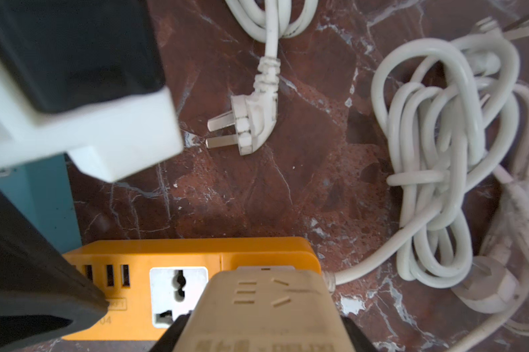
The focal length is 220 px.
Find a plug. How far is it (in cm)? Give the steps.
Pixel: (250, 116)
Edges: (233, 95), (273, 128)
Span in the image = sqrt((273 - 233)**2 + (128 - 95)**2) = 52 px
Physical span ~ 3.0 cm
Depth = focal length * physical span / span in the image = 220 * 3.0 / 52 = 12.7 cm
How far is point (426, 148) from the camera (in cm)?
15.4
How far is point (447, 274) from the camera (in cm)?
14.7
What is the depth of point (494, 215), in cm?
18.4
